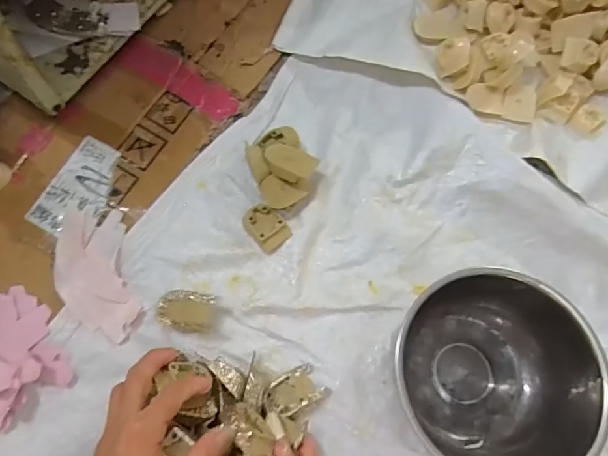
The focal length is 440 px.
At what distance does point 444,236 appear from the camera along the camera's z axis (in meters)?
0.526

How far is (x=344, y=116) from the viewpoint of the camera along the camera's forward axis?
550 mm

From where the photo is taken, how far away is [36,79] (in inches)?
16.58

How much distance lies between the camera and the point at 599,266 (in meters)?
0.518

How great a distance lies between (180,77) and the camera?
546 millimetres

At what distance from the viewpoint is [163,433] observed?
338 mm

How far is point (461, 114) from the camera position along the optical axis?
527 mm

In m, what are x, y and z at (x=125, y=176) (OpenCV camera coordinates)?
(-0.210, -0.060, 0.498)

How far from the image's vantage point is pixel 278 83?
1.845 ft

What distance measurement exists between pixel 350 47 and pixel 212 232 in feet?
0.960

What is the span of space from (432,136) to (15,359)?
0.509 meters

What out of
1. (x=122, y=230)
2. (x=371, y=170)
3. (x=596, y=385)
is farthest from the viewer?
(x=371, y=170)

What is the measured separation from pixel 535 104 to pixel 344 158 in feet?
0.845

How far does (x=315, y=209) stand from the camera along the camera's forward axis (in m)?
0.508

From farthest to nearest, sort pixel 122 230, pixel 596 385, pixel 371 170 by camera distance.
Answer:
1. pixel 371 170
2. pixel 122 230
3. pixel 596 385

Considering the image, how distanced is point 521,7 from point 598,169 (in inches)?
9.14

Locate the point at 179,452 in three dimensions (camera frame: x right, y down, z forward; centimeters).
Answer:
(-10.3, 18.5, 35.5)

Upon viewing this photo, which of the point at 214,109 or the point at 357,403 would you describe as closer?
the point at 357,403

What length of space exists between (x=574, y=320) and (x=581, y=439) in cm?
10.4

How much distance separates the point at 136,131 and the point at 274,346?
0.985ft

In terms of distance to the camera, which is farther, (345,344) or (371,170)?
(371,170)

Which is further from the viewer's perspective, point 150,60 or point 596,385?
point 150,60

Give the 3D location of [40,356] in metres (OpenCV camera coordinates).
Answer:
(-0.267, 0.130, 0.423)
